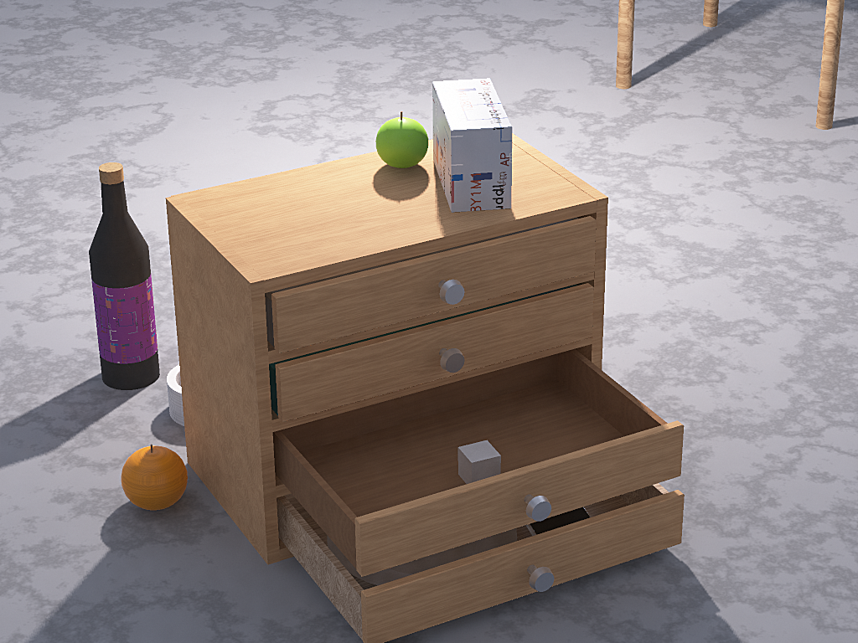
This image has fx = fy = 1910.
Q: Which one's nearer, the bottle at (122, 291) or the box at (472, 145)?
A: the box
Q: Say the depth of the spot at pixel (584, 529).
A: approx. 2.06 m
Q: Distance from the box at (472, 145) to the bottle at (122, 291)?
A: approx. 0.57 m
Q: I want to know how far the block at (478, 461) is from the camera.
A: approx. 2.08 m
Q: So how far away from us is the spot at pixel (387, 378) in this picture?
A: approx. 2.10 m
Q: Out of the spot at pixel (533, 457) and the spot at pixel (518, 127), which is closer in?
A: the spot at pixel (533, 457)
